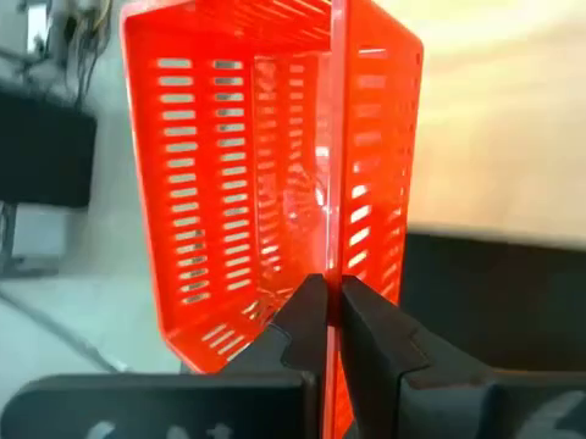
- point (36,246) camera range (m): 2.502
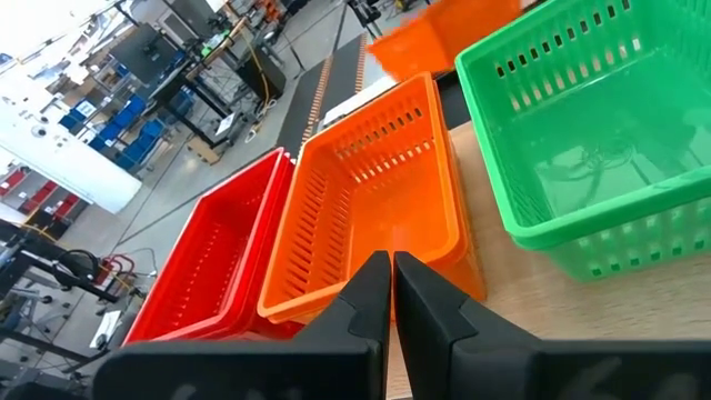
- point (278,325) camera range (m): 0.217
